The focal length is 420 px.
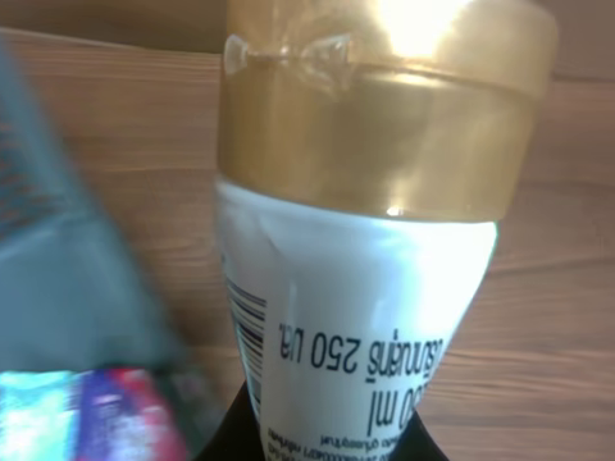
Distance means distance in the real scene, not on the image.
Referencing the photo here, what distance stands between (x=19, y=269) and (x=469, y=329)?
0.521 metres

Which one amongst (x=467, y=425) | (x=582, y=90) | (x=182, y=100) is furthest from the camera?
(x=582, y=90)

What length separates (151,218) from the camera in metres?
0.500

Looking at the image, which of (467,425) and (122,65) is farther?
(122,65)

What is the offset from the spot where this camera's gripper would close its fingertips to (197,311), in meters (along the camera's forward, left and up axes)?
(0.381, 0.125, -0.059)

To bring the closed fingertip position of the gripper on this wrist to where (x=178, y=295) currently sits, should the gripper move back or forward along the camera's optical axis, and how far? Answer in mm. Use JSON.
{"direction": "forward", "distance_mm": 385}

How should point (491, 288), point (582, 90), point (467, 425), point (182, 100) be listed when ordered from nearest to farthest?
point (467, 425)
point (491, 288)
point (182, 100)
point (582, 90)

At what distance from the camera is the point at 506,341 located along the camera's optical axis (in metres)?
0.492

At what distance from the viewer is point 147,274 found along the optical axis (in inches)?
18.99

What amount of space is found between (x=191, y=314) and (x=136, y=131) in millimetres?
242

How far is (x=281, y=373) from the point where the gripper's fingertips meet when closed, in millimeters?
34

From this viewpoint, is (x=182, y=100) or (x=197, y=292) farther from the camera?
(x=182, y=100)

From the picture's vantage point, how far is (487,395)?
47.5 cm

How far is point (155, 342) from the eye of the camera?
0.462 meters

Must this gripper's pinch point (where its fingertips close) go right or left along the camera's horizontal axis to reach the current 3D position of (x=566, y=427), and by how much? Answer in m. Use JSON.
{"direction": "right", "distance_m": 0.299}

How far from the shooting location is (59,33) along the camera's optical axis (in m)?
0.553

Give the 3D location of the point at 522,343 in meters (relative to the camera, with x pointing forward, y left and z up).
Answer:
(0.492, -0.256, -0.136)

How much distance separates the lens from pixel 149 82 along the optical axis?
544 mm

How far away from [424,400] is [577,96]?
472 mm

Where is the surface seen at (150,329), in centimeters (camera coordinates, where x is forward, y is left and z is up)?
(46.6, 17.6, -11.1)

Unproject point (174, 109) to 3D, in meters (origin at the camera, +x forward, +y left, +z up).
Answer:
(0.537, 0.171, 0.156)

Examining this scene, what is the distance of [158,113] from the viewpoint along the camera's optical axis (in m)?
0.534

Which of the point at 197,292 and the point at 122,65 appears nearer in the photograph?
the point at 197,292

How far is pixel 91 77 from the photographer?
1.774ft

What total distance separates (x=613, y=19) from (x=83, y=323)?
0.701 meters

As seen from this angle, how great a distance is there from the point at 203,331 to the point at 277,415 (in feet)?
1.413

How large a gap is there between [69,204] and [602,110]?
72.0cm
